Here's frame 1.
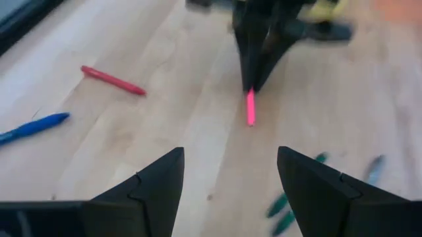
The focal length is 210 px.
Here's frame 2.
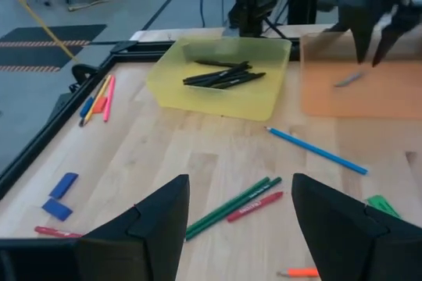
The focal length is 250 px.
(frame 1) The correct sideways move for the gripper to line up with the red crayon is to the left.
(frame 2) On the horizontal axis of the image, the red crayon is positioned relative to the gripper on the right.
